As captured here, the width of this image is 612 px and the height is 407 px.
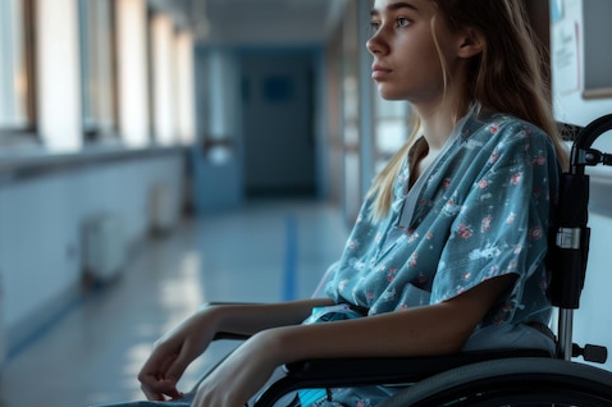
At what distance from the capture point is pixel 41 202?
15.4 feet

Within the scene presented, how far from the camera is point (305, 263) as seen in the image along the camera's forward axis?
20.5 feet

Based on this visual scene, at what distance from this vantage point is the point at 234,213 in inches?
434

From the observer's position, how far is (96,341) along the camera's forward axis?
4.01 meters

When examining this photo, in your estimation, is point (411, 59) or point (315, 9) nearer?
point (411, 59)

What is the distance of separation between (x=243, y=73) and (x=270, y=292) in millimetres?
11318

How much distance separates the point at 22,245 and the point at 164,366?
10.7 ft

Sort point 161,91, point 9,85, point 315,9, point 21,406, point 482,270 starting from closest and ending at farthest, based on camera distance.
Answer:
point 482,270 < point 21,406 < point 9,85 < point 161,91 < point 315,9

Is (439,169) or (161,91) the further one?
(161,91)

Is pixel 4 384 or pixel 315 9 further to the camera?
pixel 315 9

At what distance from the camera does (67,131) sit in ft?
17.8

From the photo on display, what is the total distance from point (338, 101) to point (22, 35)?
20.6ft

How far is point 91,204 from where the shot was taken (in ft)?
19.9

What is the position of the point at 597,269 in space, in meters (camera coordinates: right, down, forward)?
(0.72, 0.16, 2.02)

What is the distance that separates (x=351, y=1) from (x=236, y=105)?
4.51 m

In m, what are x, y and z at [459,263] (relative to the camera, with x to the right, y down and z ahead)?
(0.21, 0.08, 1.14)

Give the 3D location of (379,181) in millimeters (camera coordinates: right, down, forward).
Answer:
(138, -42, 1518)

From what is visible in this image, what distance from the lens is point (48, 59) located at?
5.35 metres

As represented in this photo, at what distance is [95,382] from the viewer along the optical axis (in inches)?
129

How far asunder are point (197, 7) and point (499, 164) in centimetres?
1053

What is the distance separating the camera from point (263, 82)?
1586cm

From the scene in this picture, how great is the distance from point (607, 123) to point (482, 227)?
0.22 m

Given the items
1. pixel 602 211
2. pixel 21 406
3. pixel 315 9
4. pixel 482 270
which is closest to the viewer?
pixel 482 270
